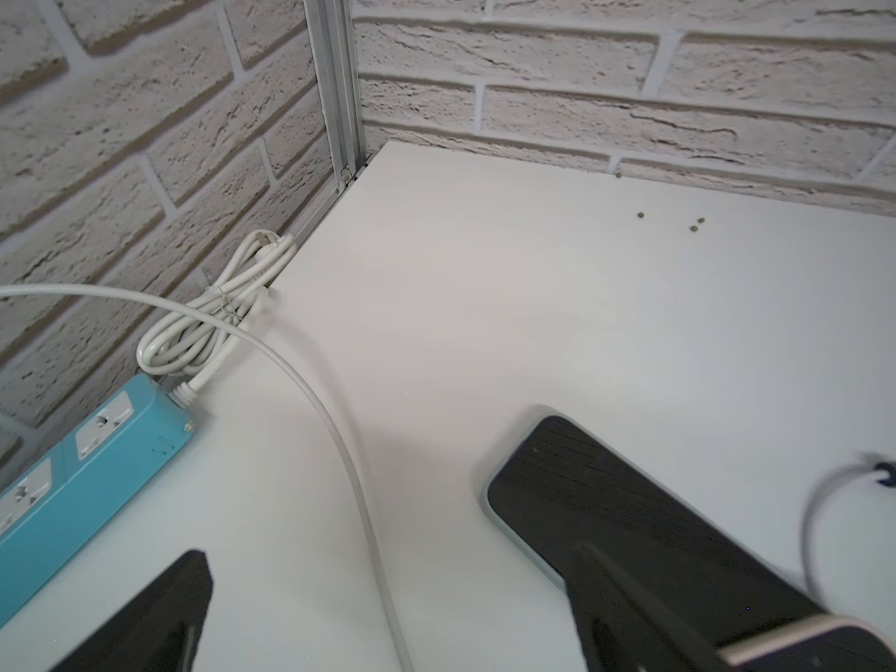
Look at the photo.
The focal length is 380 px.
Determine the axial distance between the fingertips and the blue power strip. The axial distance from the jaws to the blue power strip is 7.5 cm.
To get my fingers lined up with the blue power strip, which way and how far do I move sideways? Laterally, the blue power strip lies away from the gripper tips by 18.4 cm left.
